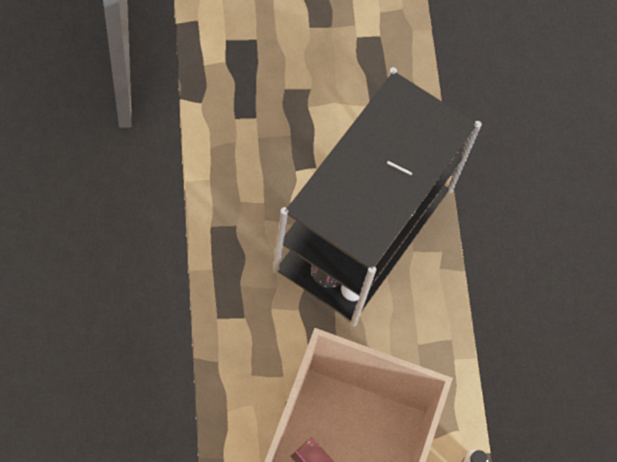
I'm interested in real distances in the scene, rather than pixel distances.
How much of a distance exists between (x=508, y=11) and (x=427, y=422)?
167.2cm

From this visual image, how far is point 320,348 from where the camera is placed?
2386mm

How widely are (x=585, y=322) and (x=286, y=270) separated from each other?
3.558 ft

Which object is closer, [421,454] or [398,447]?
[421,454]

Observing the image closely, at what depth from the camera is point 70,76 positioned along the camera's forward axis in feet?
11.52

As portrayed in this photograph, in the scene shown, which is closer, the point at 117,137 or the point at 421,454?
the point at 421,454

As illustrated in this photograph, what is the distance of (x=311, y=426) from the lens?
8.133ft

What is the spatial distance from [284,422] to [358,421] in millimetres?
272

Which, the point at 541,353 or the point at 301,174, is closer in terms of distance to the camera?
the point at 301,174

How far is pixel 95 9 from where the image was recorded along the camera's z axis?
3595 mm

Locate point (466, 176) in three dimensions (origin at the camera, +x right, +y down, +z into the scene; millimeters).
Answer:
(421, -146, 3486)

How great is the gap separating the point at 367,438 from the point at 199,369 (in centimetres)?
34.9

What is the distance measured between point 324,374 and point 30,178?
4.010ft

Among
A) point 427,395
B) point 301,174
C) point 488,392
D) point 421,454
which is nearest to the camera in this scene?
point 421,454

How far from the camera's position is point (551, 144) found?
3543mm

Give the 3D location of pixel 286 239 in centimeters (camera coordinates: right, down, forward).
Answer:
(-4.1, 1.5, 245.9)

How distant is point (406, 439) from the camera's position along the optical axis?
8.149ft

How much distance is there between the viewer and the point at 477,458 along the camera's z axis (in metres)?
2.39

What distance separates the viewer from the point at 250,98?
2741mm

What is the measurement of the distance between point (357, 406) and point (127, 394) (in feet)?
2.87

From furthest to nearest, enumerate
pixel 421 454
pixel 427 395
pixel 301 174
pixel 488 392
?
pixel 488 392
pixel 301 174
pixel 427 395
pixel 421 454

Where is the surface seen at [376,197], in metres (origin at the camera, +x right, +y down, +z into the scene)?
(0.122, -0.060, 2.345)

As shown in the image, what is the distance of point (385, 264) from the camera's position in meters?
2.45
